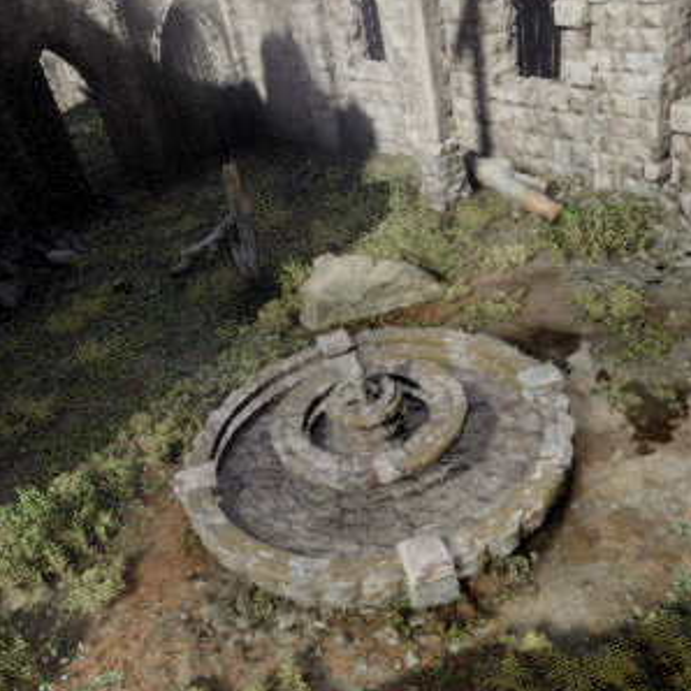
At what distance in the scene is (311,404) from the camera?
814 cm

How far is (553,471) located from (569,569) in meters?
0.90

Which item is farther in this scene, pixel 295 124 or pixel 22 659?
pixel 295 124

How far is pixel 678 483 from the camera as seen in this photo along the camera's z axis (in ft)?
22.7

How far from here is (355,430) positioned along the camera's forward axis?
7.51 m

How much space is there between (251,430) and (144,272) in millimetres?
8351

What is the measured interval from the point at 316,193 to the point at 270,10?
23.6 feet

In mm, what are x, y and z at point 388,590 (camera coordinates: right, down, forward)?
(356, 2076, 6183)

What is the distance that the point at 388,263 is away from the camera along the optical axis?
10.9 metres

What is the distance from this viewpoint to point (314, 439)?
25.6 ft

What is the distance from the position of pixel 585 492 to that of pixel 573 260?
4.97m

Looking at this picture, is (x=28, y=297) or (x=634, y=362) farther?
(x=28, y=297)

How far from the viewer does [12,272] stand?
55.0 feet

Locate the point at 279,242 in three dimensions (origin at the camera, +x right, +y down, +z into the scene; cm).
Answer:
(-137, -208, 1529)

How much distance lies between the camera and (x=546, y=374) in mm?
8037

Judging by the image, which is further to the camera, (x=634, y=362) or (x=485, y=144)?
(x=485, y=144)

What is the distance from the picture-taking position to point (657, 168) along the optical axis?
12014mm

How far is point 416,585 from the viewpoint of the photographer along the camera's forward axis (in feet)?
20.2

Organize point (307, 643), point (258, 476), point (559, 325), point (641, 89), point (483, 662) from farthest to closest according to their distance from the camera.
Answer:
1. point (641, 89)
2. point (559, 325)
3. point (258, 476)
4. point (307, 643)
5. point (483, 662)

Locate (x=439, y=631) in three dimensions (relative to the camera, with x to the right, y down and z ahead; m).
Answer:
(0.78, 2.41, 6.13)

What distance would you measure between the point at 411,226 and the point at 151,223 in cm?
805

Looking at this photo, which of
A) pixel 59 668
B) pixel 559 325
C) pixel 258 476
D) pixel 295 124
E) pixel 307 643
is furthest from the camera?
pixel 295 124

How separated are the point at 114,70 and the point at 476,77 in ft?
37.5
